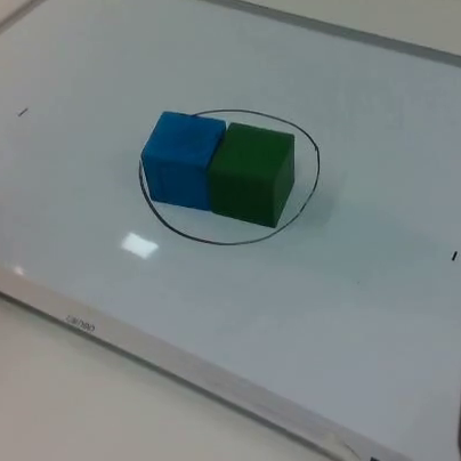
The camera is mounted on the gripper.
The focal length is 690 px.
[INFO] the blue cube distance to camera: 48.1 cm.
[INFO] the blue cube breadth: 4.9 cm.
